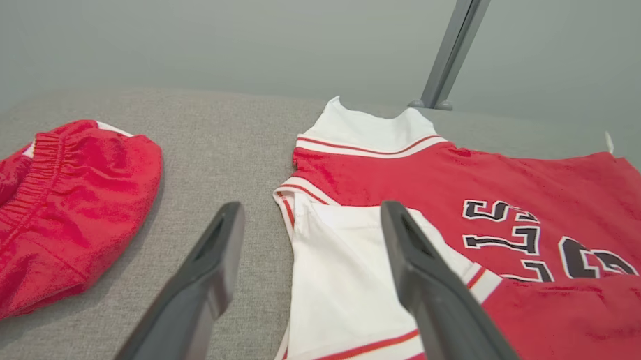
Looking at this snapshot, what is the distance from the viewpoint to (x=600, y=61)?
0.743 metres

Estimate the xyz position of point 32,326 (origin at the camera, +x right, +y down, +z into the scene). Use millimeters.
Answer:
(-159, 81, 188)

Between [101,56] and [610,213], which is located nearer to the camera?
[610,213]

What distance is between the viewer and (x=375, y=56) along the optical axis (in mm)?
692

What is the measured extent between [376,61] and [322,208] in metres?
0.526

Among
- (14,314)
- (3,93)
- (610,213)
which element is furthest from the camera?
(3,93)

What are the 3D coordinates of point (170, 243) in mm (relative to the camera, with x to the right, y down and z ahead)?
(-102, 44, 236)

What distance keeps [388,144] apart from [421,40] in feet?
1.396

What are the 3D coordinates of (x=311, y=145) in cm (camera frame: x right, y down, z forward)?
(-0.9, -3.2, 32.5)

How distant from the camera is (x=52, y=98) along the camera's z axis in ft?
1.285

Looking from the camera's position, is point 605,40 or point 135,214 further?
point 605,40

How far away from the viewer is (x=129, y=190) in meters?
0.238

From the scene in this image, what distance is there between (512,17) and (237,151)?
25.60 inches

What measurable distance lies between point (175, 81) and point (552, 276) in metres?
0.691

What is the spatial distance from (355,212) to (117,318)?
0.543 feet

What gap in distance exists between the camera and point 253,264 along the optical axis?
0.233 metres

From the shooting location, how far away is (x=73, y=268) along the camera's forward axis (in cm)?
18.3

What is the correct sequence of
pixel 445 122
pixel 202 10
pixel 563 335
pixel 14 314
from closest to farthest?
1. pixel 14 314
2. pixel 563 335
3. pixel 445 122
4. pixel 202 10

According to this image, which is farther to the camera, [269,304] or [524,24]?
[524,24]

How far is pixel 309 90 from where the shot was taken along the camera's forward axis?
0.729 meters

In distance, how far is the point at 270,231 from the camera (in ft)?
0.838

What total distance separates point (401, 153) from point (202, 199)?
7.45 inches

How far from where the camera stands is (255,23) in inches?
24.68
